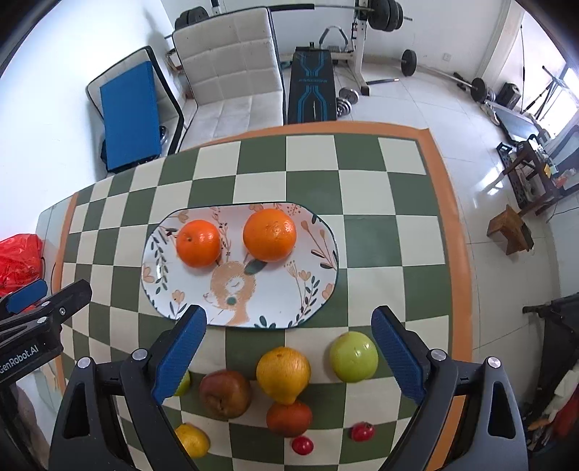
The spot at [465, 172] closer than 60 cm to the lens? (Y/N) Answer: N.
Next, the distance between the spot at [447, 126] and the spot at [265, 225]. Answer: ~181 cm.
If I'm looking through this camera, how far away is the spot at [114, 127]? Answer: ~64 cm.
